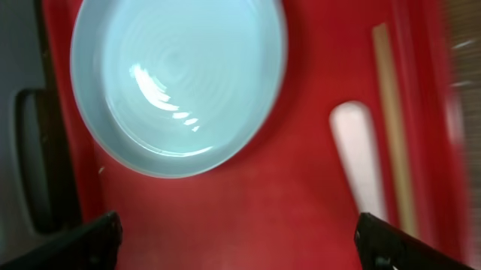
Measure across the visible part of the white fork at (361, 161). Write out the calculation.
Actual size ≈ 2.4 cm
Endpoints: (343, 166), (379, 158)
Apparent size = √((379 - 343)² + (166 - 158)²) = 37 px
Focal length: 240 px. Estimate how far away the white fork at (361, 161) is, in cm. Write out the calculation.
Depth = focal length × actual size / apparent size = 240 × 2.4 / 37 = 15.6 cm
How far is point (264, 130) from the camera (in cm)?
19.0
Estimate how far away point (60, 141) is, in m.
0.24
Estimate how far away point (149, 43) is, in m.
0.21
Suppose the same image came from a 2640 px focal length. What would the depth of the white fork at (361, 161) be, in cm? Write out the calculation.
Depth = focal length × actual size / apparent size = 2640 × 2.4 / 37 = 171.2 cm
